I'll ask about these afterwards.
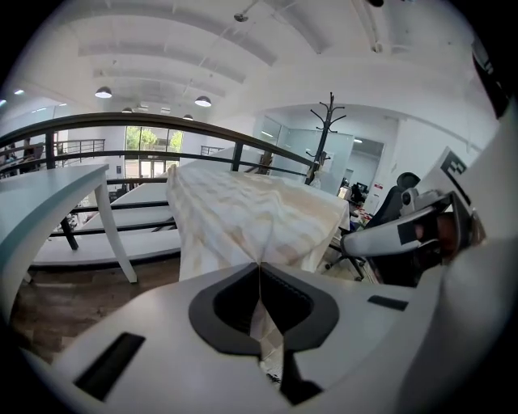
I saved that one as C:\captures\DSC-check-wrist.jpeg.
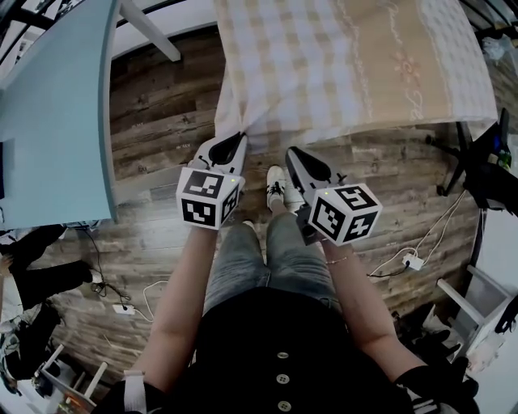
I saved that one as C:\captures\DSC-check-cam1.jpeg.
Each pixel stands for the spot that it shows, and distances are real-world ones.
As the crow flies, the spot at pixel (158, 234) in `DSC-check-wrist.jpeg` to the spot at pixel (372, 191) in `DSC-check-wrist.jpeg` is 13 ft.
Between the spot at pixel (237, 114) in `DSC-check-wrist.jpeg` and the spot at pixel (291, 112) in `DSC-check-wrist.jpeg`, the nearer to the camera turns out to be the spot at pixel (291, 112) in `DSC-check-wrist.jpeg`.
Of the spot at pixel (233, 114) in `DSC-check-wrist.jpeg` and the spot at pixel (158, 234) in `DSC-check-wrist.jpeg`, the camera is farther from the spot at pixel (233, 114) in `DSC-check-wrist.jpeg`.
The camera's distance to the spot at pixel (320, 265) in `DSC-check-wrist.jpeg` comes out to 4 ft.
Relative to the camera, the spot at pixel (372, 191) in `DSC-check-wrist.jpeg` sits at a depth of 8 ft.
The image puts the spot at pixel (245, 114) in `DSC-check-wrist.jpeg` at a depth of 11 ft.
